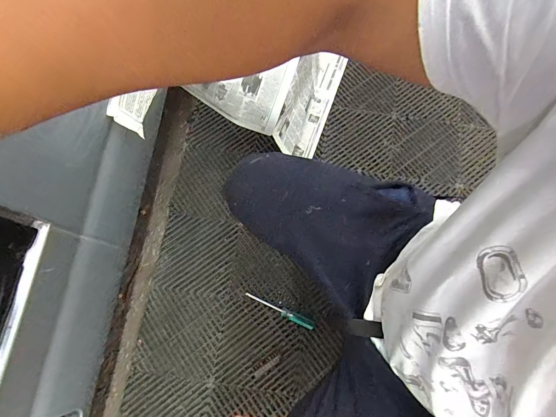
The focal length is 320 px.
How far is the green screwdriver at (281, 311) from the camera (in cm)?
82.9
